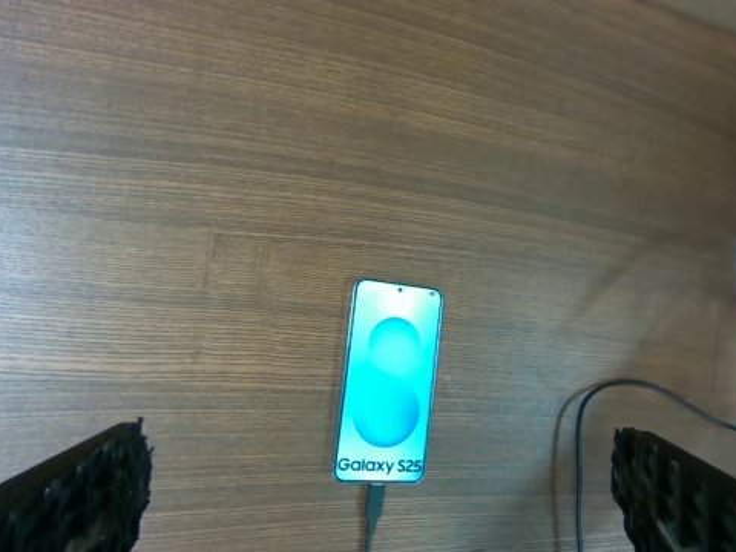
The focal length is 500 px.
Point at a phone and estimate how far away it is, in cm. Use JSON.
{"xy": [397, 308], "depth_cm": 37.2}
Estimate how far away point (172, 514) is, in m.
0.320
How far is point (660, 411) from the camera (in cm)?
46.2
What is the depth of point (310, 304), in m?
0.360
